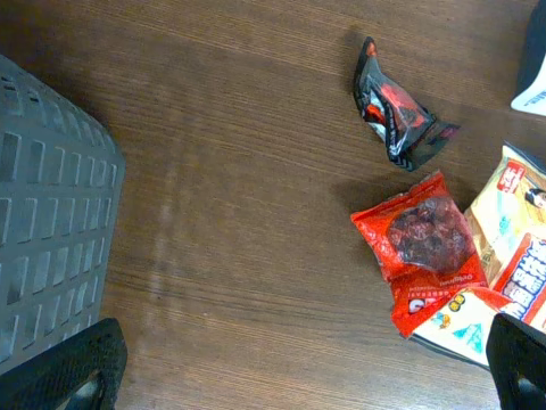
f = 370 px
What distance is the surface at (x=298, y=41) from the camera at? -> 15.6 inches
What's the camera depth reading for the surface at (x=185, y=142)? -> 15.9 inches
Between the surface at (x=526, y=165) and the surface at (x=125, y=130), which is further from where the shot was taken? -> the surface at (x=125, y=130)
